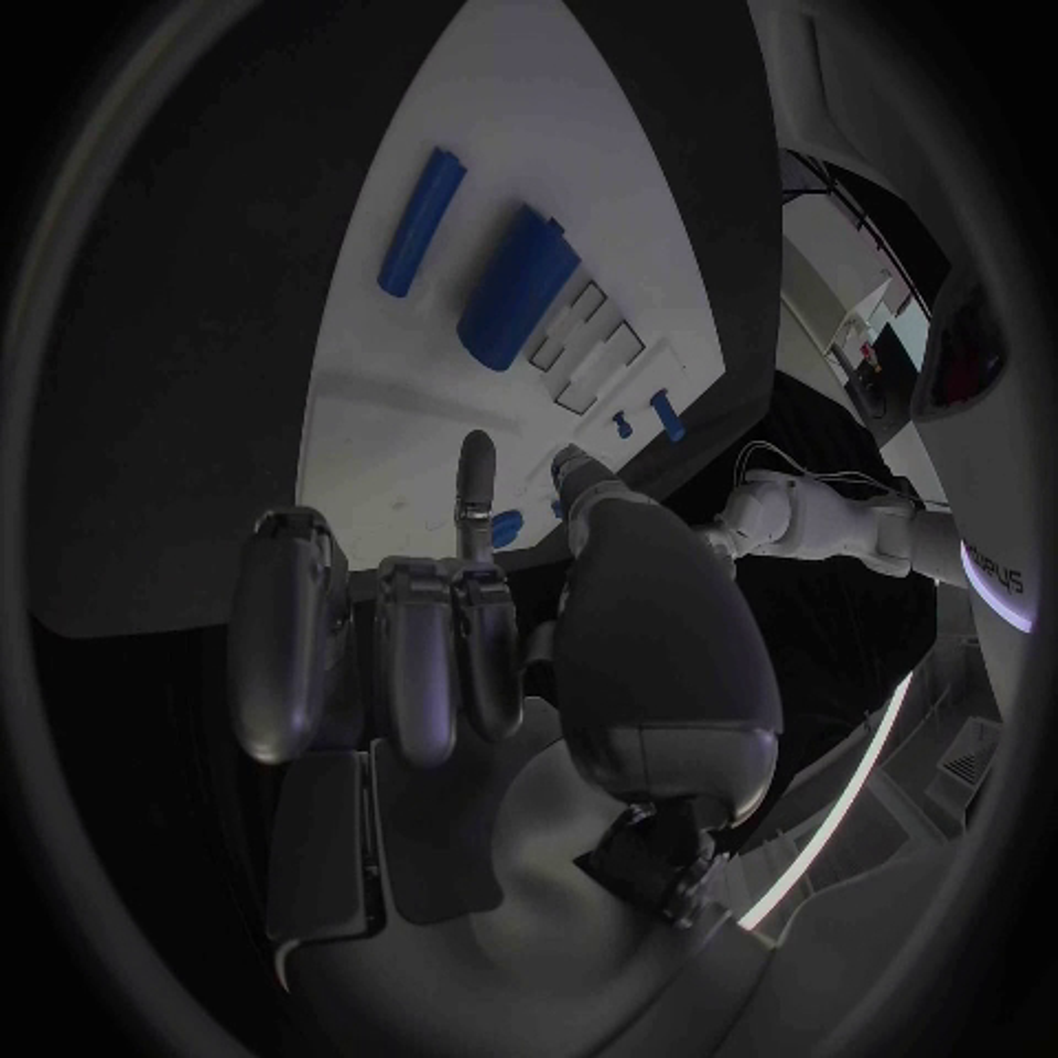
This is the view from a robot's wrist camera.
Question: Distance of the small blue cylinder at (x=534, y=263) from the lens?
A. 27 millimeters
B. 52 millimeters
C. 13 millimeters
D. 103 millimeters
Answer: D

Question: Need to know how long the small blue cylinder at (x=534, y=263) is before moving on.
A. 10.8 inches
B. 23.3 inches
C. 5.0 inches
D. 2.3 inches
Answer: D

